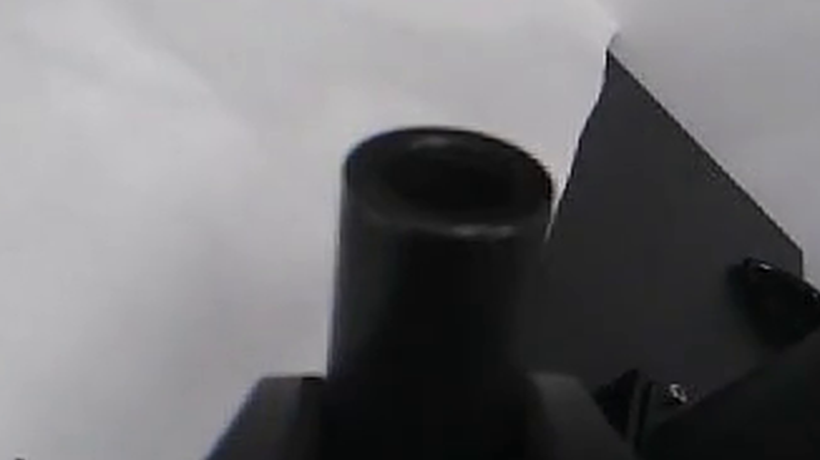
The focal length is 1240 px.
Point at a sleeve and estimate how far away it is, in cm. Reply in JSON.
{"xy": [431, 335], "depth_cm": 10.0}
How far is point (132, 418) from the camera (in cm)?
30.5
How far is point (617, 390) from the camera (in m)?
0.460
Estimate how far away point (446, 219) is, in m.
0.099
